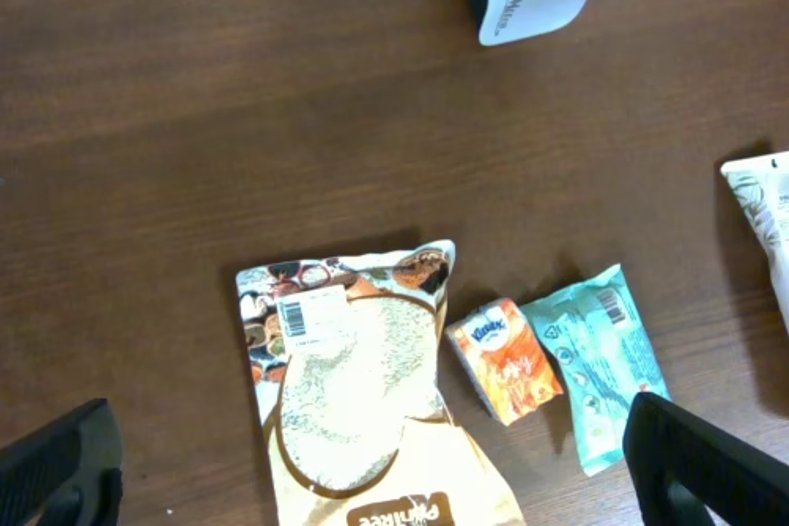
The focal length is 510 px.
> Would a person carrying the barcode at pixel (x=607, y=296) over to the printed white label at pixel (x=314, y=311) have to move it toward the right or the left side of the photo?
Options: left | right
left
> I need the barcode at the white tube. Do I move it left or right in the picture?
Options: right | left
right
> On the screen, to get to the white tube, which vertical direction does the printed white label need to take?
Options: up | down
up
